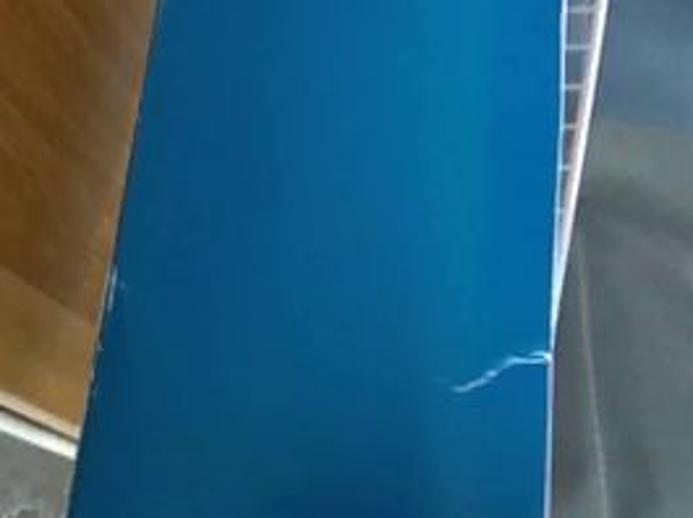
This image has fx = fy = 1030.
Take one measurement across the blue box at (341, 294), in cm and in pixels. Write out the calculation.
Actual span ≈ 3.4 cm
Opposite edges: (108, 286), (549, 302)
Span in pixels = √((549 − 108)² + (302 − 286)²) = 441 px
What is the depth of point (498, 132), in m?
0.081
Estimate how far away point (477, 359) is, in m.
0.075
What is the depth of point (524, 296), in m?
0.076
